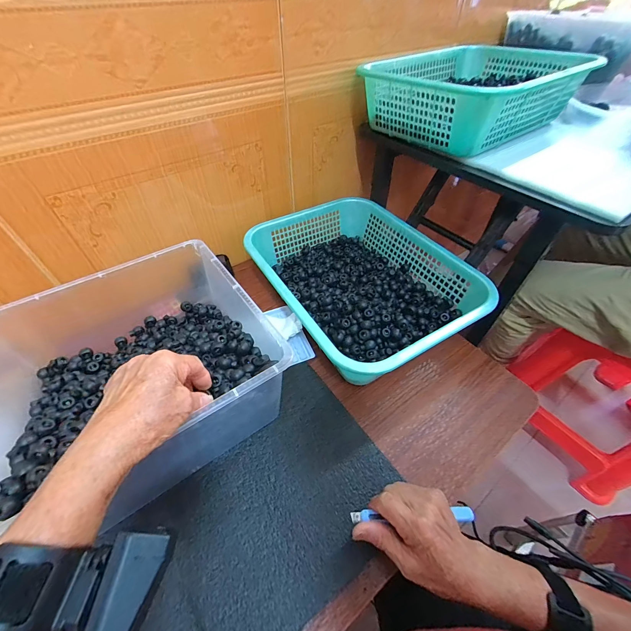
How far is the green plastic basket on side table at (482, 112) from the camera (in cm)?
57.0
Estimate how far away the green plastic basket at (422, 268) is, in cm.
54.6
